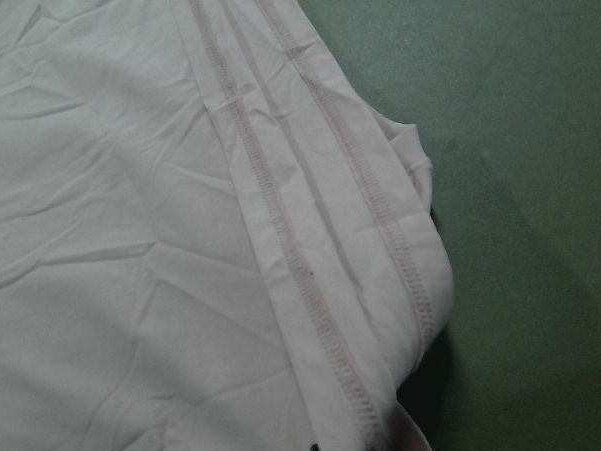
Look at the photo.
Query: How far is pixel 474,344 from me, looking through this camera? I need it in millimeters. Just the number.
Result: 192
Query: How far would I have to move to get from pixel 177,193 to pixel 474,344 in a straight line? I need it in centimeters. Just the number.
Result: 16.6
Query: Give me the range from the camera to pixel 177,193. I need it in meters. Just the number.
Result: 0.253
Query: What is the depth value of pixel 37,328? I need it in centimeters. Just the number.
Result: 25.2
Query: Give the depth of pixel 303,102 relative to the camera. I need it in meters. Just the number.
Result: 0.246
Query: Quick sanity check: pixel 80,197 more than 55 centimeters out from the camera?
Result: no
